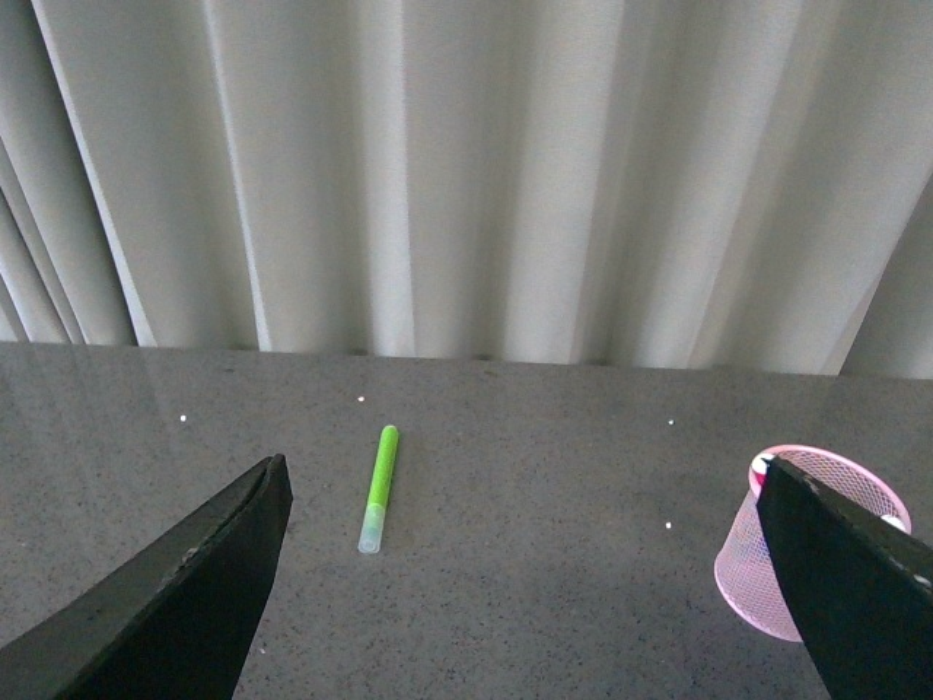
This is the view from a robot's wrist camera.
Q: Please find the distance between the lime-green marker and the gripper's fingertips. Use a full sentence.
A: The lime-green marker is located 0.360 m from the end effector's fingertips.
